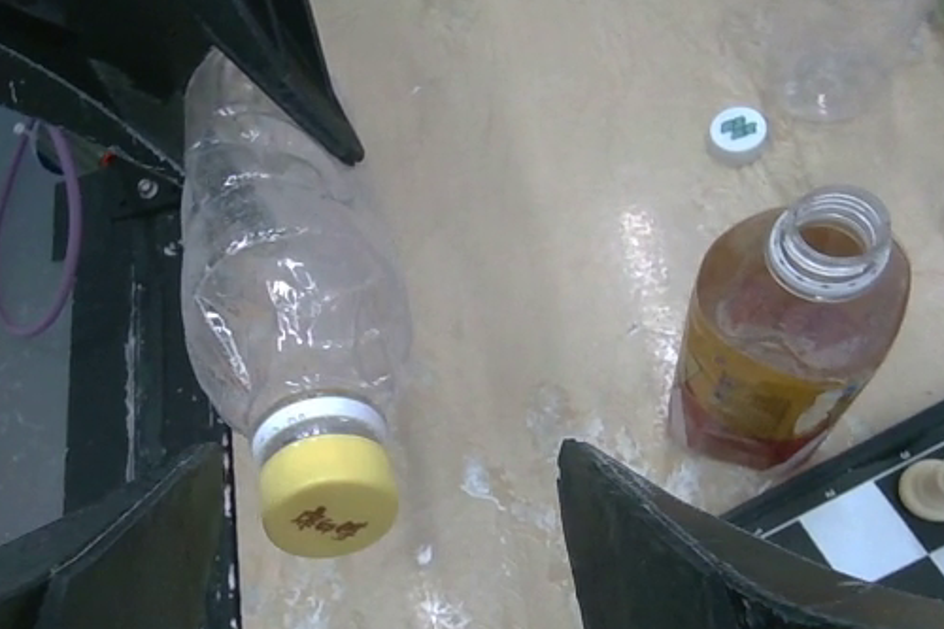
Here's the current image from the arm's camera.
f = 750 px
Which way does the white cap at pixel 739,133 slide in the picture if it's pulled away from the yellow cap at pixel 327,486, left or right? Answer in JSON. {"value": "right"}
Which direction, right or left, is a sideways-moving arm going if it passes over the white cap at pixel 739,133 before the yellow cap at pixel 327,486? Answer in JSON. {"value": "left"}
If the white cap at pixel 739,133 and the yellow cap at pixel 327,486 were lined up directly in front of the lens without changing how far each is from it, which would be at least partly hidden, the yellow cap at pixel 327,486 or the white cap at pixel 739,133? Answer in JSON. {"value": "the white cap"}
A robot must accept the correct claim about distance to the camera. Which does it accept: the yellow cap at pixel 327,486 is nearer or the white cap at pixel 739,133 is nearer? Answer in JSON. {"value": "the yellow cap is nearer"}
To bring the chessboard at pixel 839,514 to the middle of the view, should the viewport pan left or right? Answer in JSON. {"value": "right"}
